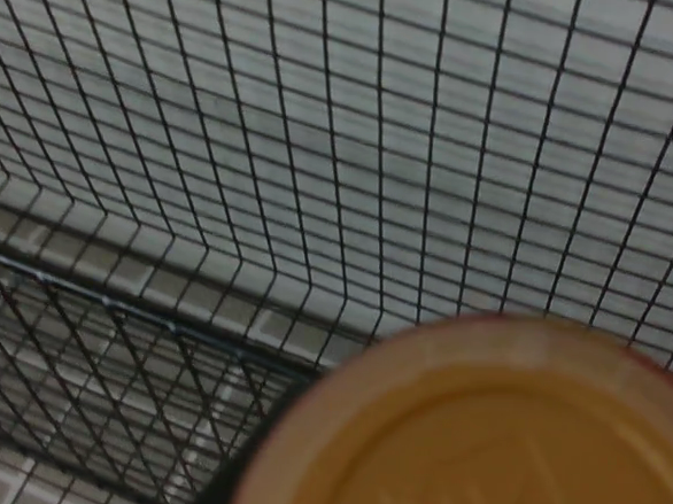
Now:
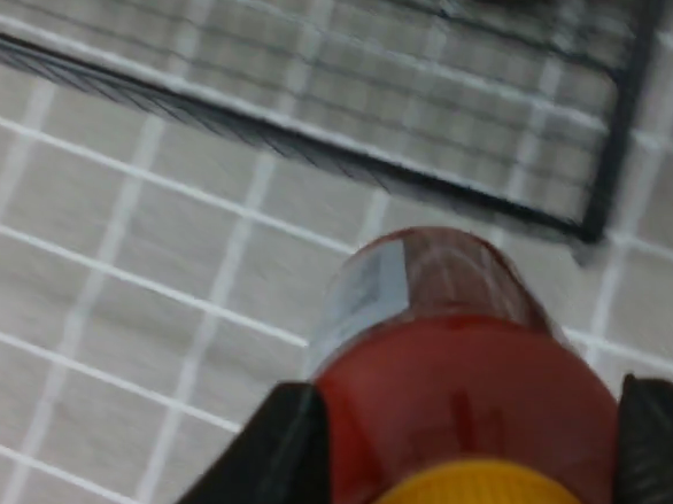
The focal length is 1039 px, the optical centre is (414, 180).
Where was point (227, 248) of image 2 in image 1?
out of view
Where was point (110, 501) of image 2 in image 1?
out of view
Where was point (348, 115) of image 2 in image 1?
out of view
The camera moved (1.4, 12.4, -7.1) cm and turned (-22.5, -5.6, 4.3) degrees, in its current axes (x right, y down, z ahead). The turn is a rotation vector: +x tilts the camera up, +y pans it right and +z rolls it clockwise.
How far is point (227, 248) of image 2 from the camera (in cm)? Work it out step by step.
Match in image 1: out of view, so can't triangulate
Depth by eye ≈ 42.9 cm
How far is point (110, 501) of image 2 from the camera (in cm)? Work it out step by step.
Match in image 1: out of view, so can't triangulate
Depth by eye ≈ 41.4 cm
